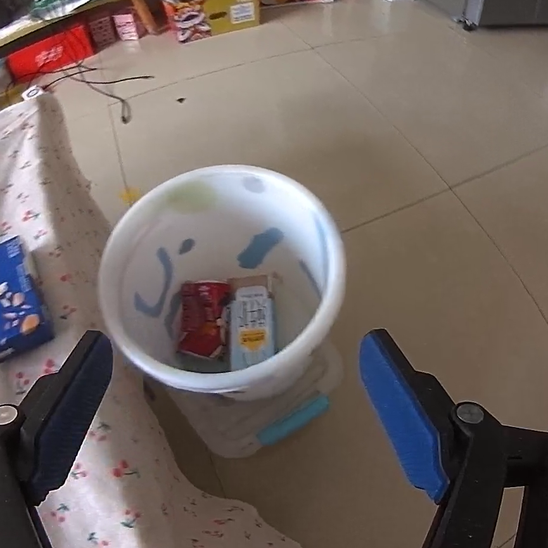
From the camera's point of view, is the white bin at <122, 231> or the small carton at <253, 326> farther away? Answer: The small carton.
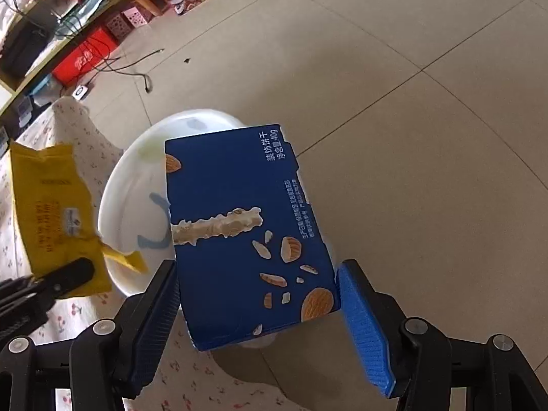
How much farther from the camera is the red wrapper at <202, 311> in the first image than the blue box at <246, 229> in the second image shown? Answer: 28.9 cm.
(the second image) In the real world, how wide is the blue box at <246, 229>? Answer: 5.6 cm.
